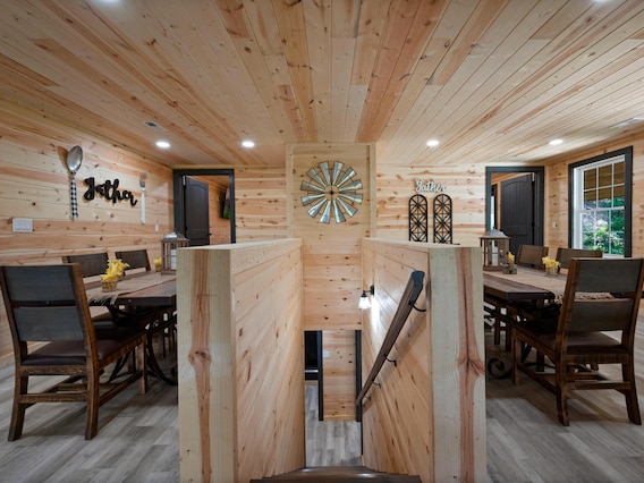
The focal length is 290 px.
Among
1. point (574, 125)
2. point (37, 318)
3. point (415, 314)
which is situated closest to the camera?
point (415, 314)

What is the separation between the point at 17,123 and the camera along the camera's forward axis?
115 inches

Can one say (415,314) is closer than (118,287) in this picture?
Yes

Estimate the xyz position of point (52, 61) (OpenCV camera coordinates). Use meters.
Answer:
(-1.88, -1.26, 2.16)

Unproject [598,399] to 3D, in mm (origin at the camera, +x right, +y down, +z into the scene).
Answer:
(2066, 1181, 2102)

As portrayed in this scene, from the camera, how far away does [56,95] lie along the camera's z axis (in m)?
2.71

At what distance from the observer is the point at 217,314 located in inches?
39.0

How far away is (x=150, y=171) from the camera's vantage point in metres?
4.88

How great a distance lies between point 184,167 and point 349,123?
359cm

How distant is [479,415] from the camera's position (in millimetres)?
1033

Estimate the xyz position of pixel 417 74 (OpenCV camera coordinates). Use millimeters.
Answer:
(742, -1284, 2230)

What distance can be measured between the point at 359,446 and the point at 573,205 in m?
5.09

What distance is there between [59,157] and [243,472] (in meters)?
3.76

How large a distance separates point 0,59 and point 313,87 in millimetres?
2193

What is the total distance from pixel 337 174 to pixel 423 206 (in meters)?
2.31

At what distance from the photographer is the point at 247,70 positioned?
2.20m

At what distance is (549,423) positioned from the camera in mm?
1881

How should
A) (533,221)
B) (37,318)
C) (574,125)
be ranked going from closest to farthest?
1. (37,318)
2. (574,125)
3. (533,221)

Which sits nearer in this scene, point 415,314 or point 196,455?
point 196,455

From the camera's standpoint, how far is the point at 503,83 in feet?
7.74

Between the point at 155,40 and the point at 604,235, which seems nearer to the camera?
the point at 155,40

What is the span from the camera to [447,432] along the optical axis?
1.03m

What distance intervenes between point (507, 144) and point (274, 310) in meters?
4.22
